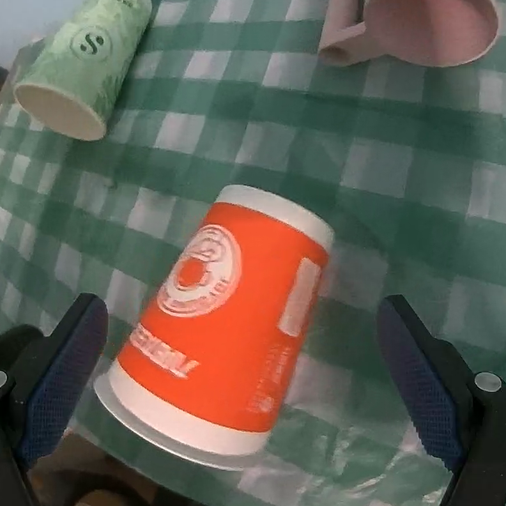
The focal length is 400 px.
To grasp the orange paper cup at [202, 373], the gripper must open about 64 mm.
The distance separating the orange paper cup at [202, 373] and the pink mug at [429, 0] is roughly 233 mm.
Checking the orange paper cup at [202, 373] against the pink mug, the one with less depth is the orange paper cup.
